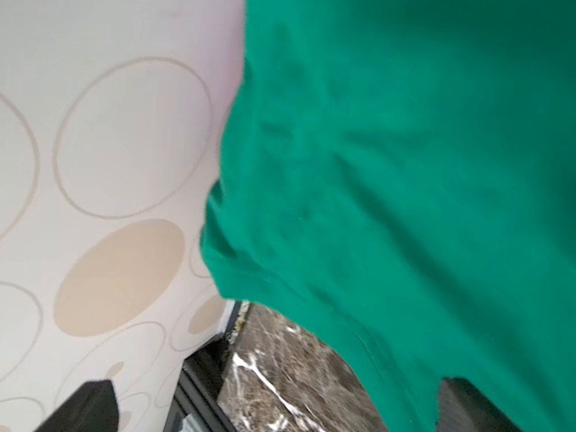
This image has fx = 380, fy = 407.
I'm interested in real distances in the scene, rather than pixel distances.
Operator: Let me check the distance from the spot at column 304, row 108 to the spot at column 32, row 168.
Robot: 13.7 cm
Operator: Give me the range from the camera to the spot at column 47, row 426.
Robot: 7.8 cm
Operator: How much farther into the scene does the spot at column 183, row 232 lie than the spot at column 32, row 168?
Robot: 12.0 cm
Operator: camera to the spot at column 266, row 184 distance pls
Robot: 18.4 cm
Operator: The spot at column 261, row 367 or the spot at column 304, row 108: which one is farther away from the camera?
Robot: the spot at column 261, row 367
